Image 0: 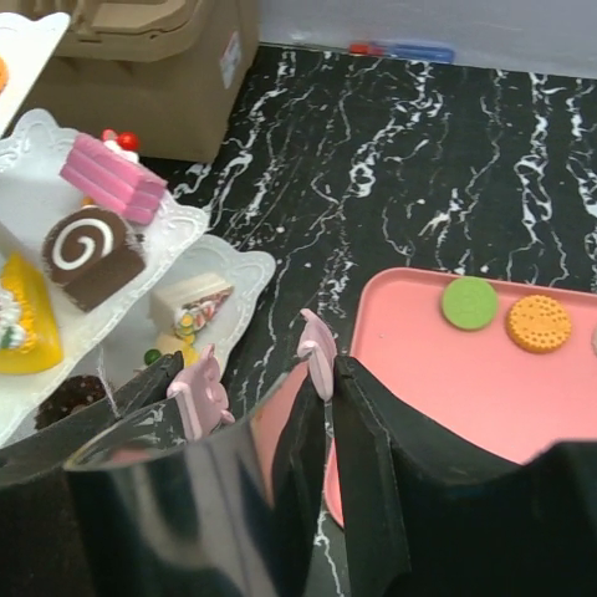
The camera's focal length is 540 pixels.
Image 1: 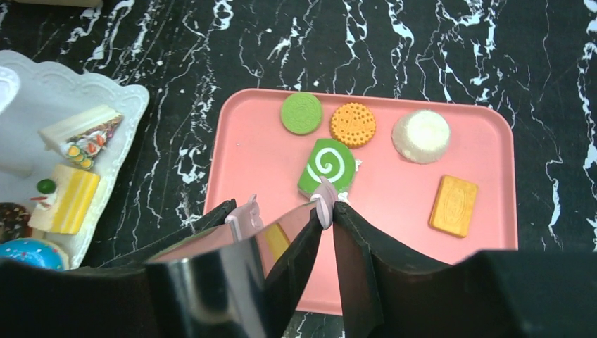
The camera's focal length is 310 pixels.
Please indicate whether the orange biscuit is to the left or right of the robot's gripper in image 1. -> Right
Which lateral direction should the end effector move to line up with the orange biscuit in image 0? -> Right
